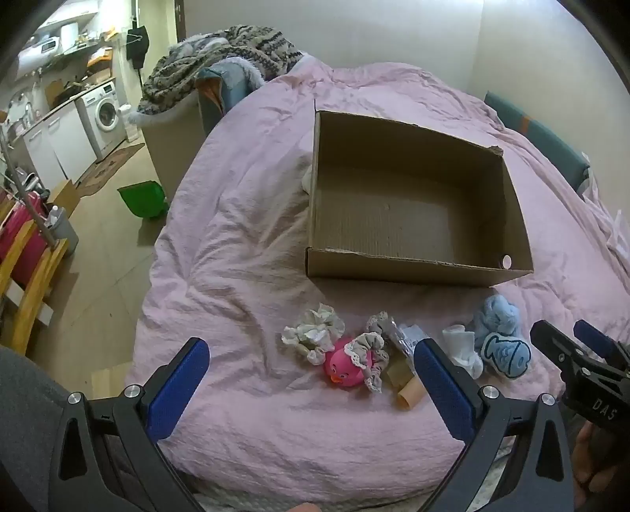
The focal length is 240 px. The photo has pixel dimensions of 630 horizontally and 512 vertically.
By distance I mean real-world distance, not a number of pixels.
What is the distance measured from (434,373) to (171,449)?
0.235 meters

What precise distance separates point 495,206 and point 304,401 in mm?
366

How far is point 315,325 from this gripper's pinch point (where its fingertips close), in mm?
98

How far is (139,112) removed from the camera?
1.841 ft

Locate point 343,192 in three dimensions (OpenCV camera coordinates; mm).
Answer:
(45, -108, 335)

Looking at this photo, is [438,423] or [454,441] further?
[438,423]

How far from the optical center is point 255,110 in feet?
1.569

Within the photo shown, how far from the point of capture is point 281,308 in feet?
0.810

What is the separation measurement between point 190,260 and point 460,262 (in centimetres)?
38.9

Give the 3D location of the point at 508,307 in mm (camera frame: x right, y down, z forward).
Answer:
(206, 41, 192)

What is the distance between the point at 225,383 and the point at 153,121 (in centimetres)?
85.4

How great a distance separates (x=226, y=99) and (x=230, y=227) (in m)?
0.373

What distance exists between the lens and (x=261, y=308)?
0.242 metres

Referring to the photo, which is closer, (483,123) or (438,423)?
(438,423)

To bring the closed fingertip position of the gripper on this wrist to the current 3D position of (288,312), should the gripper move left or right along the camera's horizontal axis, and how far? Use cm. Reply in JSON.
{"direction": "left", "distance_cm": 2.4}

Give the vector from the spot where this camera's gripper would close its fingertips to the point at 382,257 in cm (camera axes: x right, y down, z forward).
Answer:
(6.1, -4.4, 7.2)

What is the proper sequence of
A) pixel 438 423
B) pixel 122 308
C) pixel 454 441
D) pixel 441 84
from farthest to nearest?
pixel 441 84, pixel 122 308, pixel 438 423, pixel 454 441

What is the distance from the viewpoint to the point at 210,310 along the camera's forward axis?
0.825 feet

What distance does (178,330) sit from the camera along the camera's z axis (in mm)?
239

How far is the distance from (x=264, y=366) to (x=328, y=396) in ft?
0.224

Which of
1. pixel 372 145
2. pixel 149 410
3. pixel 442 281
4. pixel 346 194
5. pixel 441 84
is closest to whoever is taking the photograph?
pixel 149 410

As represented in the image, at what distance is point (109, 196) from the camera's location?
48.11 inches

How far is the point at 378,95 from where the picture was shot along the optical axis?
944 millimetres

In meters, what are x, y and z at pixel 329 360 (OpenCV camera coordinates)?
(0.016, 0.085, 0.213)

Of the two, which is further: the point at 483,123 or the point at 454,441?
the point at 483,123

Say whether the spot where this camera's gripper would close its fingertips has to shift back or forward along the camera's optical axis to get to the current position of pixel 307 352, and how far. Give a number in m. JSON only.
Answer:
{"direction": "forward", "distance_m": 0.084}

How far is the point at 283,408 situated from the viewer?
195 millimetres
